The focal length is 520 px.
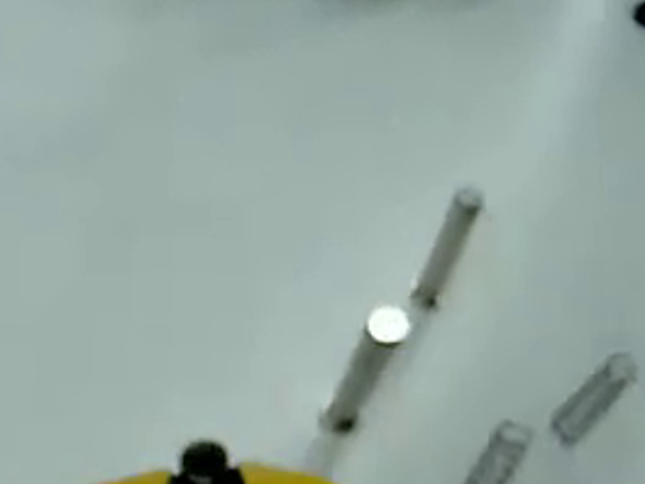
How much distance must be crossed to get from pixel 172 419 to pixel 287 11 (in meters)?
0.399

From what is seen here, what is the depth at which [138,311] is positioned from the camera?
20.0 centimetres

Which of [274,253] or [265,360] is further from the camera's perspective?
[274,253]

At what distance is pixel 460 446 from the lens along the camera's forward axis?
0.184m

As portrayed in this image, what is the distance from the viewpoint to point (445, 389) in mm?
201

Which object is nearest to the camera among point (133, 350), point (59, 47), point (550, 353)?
point (133, 350)

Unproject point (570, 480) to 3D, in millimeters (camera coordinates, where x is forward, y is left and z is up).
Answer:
(178, -106, -93)

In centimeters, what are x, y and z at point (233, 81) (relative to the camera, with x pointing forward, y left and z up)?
(34.2, 5.8, 11.0)

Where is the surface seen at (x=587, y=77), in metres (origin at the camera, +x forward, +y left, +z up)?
(0.478, -0.288, 0.164)

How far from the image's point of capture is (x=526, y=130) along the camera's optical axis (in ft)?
1.190

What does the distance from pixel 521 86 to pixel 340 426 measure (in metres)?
0.355

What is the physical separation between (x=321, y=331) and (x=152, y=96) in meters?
0.200

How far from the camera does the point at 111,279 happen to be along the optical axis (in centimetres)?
20.9

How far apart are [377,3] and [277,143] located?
0.302m

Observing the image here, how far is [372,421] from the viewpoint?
186 mm

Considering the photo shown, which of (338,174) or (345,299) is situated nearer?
(345,299)

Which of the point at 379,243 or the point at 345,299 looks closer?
the point at 345,299

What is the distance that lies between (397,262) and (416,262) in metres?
0.010

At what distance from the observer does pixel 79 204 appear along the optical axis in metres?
0.237

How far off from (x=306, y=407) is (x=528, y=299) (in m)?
0.127

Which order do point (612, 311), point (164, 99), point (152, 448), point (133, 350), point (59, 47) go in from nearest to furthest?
point (152, 448)
point (133, 350)
point (612, 311)
point (164, 99)
point (59, 47)

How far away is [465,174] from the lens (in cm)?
30.7

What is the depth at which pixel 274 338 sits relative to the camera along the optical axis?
0.204m
